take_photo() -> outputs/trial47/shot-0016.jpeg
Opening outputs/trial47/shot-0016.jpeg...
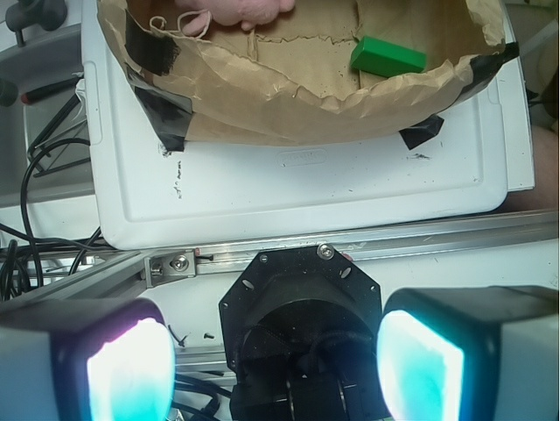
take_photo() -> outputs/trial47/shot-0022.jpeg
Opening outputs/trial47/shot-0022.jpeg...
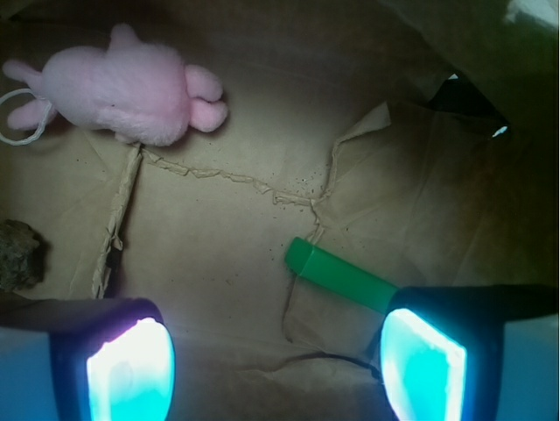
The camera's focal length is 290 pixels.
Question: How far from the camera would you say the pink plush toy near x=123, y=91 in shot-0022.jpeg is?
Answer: Somewhere near 11.8 cm.

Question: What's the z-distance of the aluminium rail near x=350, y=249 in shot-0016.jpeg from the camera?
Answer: It's about 29.1 cm away.

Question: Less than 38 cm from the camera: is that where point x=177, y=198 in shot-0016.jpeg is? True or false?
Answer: true

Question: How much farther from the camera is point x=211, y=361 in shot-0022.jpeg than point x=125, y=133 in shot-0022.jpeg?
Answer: Roughly 3.9 cm farther from the camera.

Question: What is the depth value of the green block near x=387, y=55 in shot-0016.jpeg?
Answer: Maybe 24.7 cm.

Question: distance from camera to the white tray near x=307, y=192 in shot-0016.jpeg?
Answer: Looks like 29.2 cm.

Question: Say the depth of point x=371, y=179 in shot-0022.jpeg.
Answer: 16.5 cm.

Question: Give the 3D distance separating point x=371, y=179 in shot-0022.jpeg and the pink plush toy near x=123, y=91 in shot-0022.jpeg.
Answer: About 13.3 cm apart.

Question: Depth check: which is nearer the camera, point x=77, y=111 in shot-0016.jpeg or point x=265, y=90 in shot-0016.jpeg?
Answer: Point x=265, y=90 in shot-0016.jpeg is closer to the camera.

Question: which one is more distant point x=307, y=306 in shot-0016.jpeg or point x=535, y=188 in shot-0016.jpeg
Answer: Point x=535, y=188 in shot-0016.jpeg is further away.

